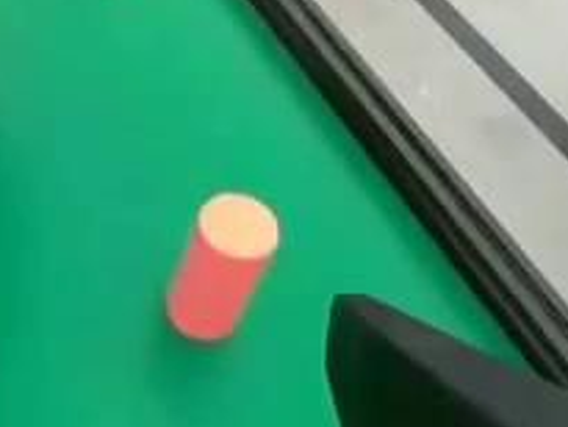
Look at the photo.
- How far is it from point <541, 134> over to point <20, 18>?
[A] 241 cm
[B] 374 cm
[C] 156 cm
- C
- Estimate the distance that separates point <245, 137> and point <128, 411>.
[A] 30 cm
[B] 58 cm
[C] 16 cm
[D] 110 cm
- C
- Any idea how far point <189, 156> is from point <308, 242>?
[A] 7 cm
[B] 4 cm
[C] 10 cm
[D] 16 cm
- A
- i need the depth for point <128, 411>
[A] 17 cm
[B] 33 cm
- B
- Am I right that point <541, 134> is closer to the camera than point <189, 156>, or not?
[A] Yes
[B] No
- B
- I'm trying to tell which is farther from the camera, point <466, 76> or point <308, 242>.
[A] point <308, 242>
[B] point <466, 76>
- B
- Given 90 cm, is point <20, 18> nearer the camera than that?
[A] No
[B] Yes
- B
